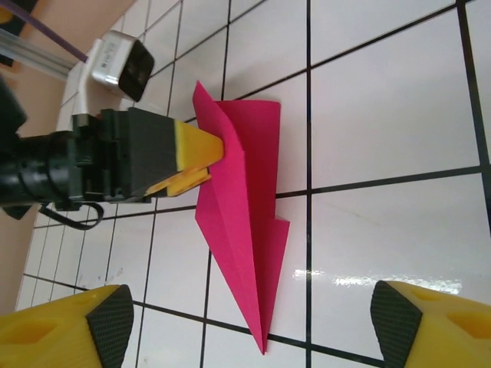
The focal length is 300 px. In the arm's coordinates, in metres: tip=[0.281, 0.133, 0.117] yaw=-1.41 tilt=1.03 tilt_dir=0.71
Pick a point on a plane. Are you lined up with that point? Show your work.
Plane: at (245, 207)
Going straight down, the gripper lands at: (380, 297)
Error right in the picture ≈ -0.072 m
Error up in the picture ≈ 0.061 m
Picture right, in the arm's axes = (cos(yaw), sin(yaw)) = (cos(-1.41), sin(-1.41)) = (0.160, -0.987)
Picture up, in the arm's axes = (-sin(yaw), cos(yaw)) = (0.987, 0.160)
Move = error right × picture right + error up × picture up = -0.072 × (0.160, -0.987) + 0.061 × (0.987, 0.160) = (0.049, 0.081) m
New position = tip + move = (0.281, 0.133) + (0.049, 0.081) = (0.330, 0.214) m
Distance to move = √(0.049² + 0.081²) = 0.095 m
Lined up (within 0.02 m)? 0.095 ≥ 0.02, so no
